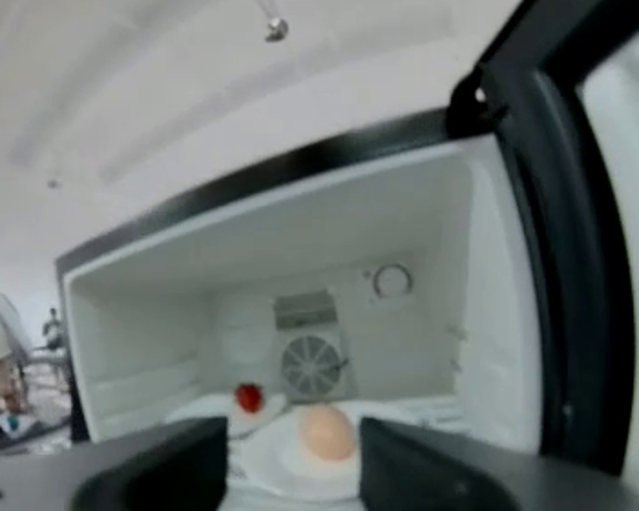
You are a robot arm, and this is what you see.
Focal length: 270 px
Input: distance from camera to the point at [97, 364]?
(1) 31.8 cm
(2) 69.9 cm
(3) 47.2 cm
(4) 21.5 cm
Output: 4
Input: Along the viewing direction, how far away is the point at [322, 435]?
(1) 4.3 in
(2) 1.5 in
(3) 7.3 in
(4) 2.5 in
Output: 3
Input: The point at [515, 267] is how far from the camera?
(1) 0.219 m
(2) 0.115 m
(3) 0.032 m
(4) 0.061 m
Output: 2
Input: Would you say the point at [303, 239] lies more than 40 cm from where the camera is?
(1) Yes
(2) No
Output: 2
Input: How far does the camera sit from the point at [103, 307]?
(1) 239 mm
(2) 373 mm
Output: 1
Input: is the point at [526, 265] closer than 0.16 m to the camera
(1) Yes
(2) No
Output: 1
